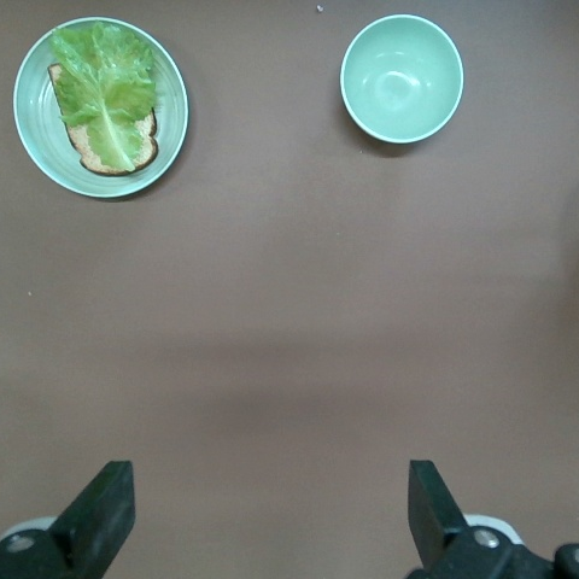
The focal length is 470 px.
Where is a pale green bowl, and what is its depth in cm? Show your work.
Position in the image: (401, 69)
Edge pixels: (340, 79), (462, 79)
Span in the image = 462 - 340 = 122 px
Physical span: about 13.5 cm
Distance = focal length * physical span / span in the image = 470 * 13.5 / 122 = 52.0 cm
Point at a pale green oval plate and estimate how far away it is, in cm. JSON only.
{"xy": [36, 109], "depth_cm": 54.4}
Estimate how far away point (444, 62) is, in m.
0.525
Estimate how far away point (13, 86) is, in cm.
55.3
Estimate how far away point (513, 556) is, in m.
0.099
